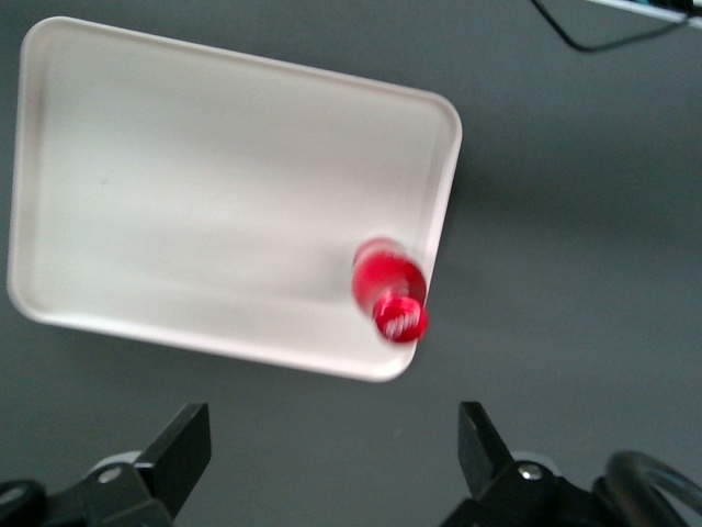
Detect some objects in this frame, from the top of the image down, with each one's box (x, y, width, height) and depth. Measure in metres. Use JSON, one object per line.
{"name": "white rectangular tray", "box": [8, 18, 454, 363], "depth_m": 0.370}
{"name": "red bottle", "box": [352, 238, 76, 105], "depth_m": 0.285}

